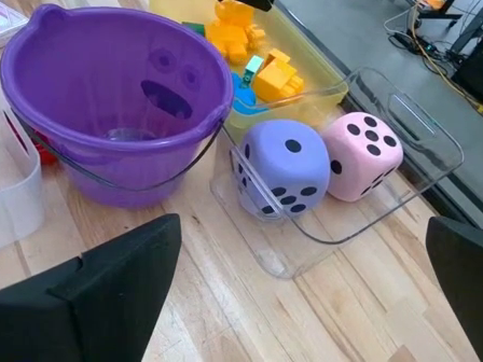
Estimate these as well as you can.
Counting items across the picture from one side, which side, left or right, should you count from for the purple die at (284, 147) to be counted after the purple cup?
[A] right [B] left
B
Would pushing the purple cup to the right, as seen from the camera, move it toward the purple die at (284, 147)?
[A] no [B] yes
B
